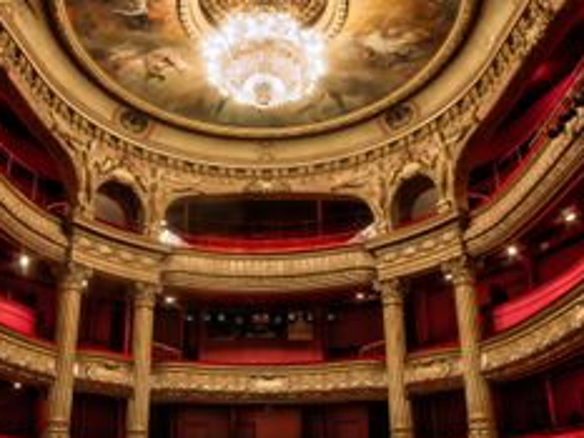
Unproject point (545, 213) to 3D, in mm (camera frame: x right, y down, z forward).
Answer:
(4990, -16, 12500)

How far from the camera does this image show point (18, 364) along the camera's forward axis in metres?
12.2

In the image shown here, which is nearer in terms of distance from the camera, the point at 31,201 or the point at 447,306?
the point at 31,201

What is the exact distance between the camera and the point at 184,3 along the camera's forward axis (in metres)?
13.8

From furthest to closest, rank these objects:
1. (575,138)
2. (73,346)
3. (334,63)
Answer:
(334,63) > (73,346) > (575,138)

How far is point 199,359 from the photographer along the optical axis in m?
17.1

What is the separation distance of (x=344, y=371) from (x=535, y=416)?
14.7 ft

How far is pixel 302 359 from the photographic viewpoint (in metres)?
17.3

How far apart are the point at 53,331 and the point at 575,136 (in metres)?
12.4

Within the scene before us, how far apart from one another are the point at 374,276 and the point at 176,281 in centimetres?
513

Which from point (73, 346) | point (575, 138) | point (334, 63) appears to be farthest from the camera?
point (334, 63)

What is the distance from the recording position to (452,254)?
14433 mm

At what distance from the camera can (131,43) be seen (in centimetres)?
1468

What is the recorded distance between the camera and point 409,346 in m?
16.4

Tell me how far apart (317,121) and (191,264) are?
546cm

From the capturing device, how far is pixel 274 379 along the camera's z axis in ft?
50.2

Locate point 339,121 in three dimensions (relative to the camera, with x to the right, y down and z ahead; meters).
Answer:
(1.25, -2.61, 17.40)

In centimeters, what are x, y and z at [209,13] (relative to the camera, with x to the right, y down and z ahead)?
(-192, -452, 1409)

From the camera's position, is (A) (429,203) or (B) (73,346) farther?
(A) (429,203)

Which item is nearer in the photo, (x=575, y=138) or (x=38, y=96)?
(x=575, y=138)

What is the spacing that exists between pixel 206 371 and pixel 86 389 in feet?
9.85

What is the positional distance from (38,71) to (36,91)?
0.45 meters

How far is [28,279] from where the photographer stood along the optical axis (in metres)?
15.1
